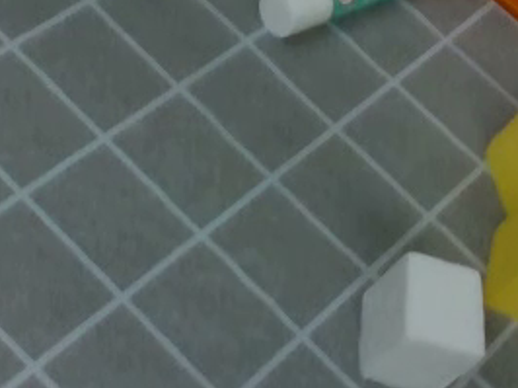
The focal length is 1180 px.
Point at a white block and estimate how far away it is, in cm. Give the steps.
Position in the image: (421, 340)
Endpoints: (363, 324), (483, 324)
Size in the image = 483 − 363 = 120 px
Actual size ≈ 3.9 cm
Depth = focal length × actual size ÷ size in the image = 1180 × 3.9 ÷ 120 = 38.4 cm
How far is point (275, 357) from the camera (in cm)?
37.9
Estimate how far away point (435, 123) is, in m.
0.46
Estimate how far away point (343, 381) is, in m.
0.38
